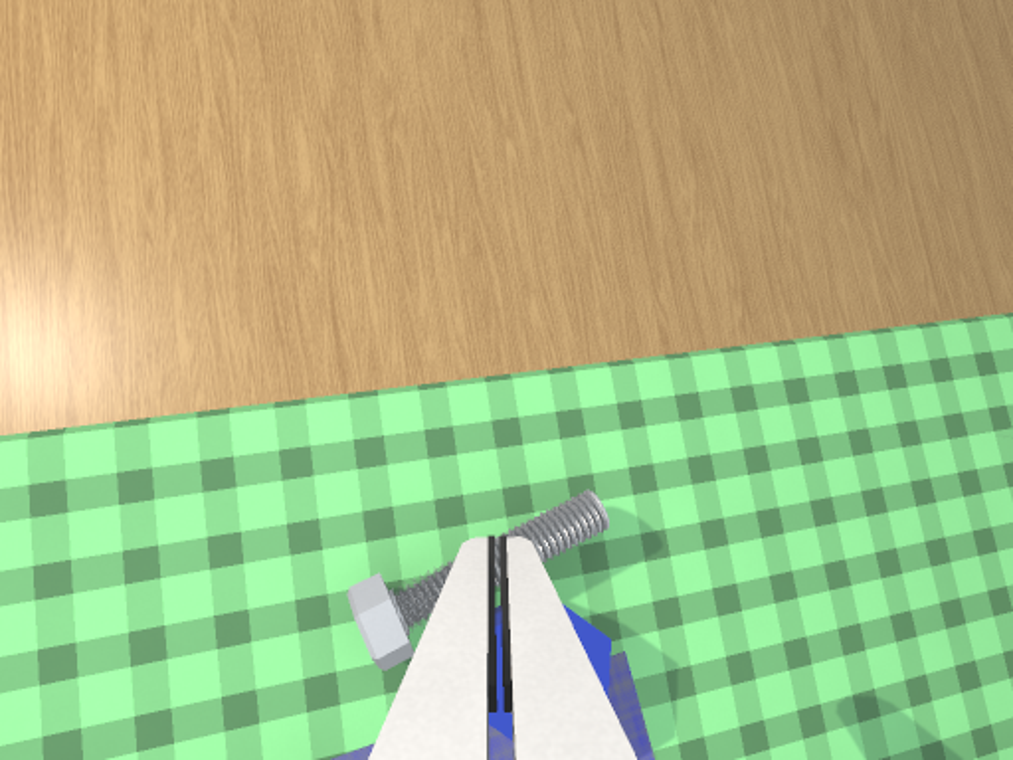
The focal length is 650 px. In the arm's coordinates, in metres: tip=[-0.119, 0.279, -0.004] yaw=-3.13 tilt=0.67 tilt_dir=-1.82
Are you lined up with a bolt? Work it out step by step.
Bolt: at (418, 602)
Going straight down, the gripper lands at: (437, 525)
Offset right in the image ≈ -0.006 m
Offset up in the image ≈ -0.017 m
Image right, in the arm's axes = (cos(yaw), sin(yaw)) = (cos(-3.13), sin(-3.13)) = (-1.000, -0.012)
Image up, in the arm's axes = (-sin(yaw), cos(yaw)) = (0.012, -1.000)
Move = offset right × image right + offset up × image up = -0.006 × (-1.000, -0.012) + (-0.017) × (0.012, -1.000) = (0.006, 0.017) m
Target = tip + move = (-0.119, 0.279) + (0.006, 0.017) = (-0.113, 0.296) m
Distance to move = √(0.006² + 0.017²) = 0.018 m
Lined up (within 0.02 m)? 0.018 < 0.02, so yes
